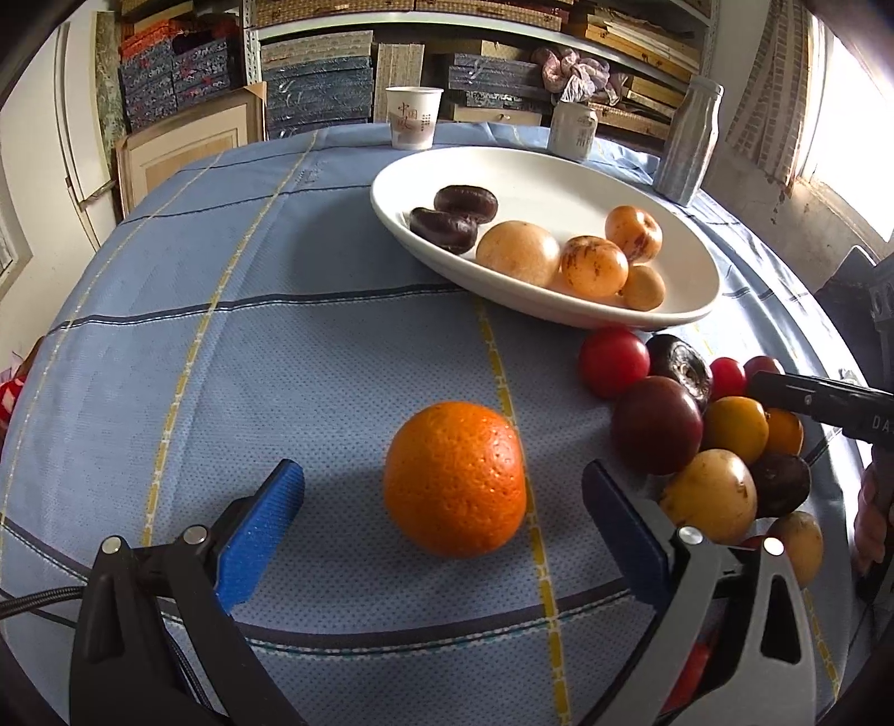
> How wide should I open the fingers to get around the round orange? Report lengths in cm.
About 3.9 cm.
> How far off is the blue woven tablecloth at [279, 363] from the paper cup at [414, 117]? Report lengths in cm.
About 35.6 cm.
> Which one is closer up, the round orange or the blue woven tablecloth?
The round orange.
